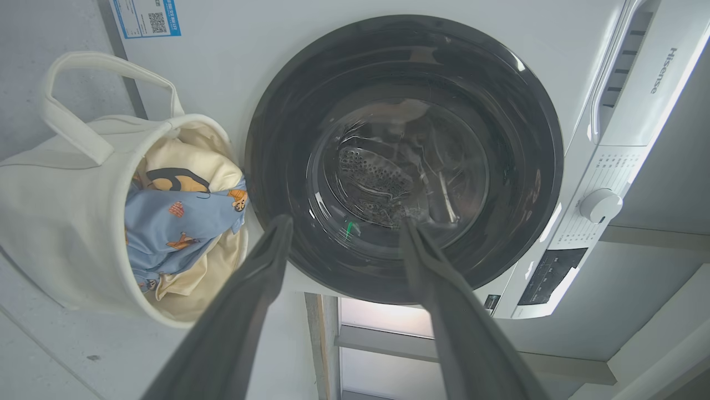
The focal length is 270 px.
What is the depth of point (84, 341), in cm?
44.2
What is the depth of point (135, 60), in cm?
44.7
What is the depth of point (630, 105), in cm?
36.1
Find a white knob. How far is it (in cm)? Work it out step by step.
Position in the image: (600, 206)
Edge pixels: (589, 220), (611, 190)
Size in the image = √((611 - 589)² + (220 - 190)²) = 37 px
Actual size ≈ 5.7 cm
Distance = focal length · actual size / size in the image = 270 · 5.7 / 37 = 41.6 cm
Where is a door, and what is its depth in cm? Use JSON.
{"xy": [277, 139], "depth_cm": 43.1}
